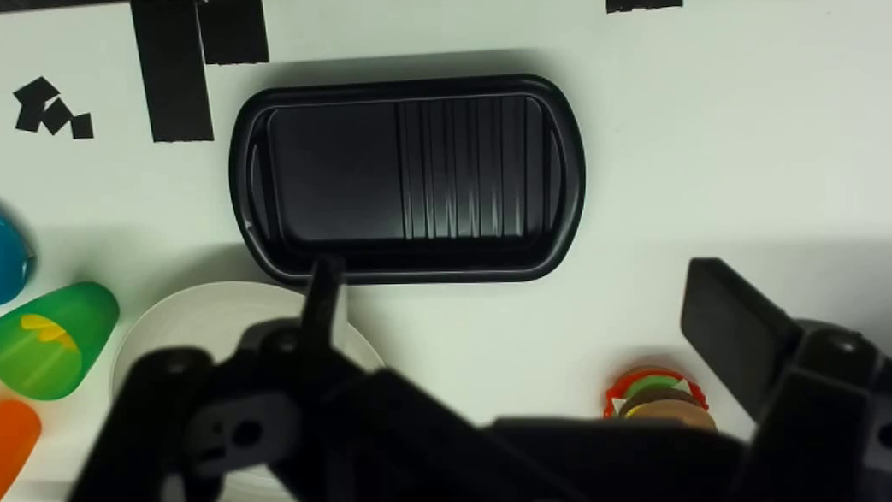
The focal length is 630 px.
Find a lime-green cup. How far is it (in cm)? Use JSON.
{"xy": [47, 339], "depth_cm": 47.1}
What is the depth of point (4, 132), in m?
0.504
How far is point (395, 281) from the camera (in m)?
0.480
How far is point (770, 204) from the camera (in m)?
0.458
